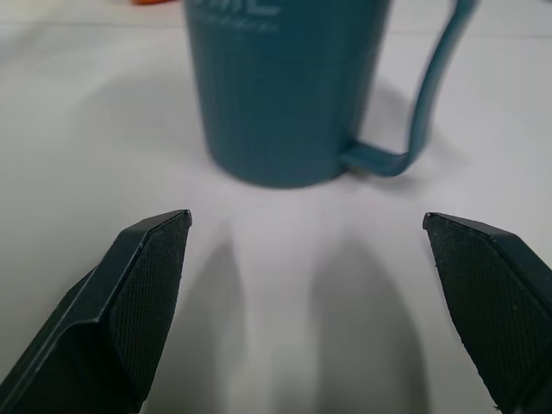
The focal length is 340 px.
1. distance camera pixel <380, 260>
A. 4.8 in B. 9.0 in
A
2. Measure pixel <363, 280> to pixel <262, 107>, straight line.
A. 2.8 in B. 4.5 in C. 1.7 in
A
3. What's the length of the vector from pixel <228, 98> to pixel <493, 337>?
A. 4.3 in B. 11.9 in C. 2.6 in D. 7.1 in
A
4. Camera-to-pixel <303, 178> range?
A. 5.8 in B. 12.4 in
A
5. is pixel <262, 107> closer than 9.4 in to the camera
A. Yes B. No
A
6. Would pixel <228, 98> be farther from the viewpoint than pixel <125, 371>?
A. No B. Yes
B
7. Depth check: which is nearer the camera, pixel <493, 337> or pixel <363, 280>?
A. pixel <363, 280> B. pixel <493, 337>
B
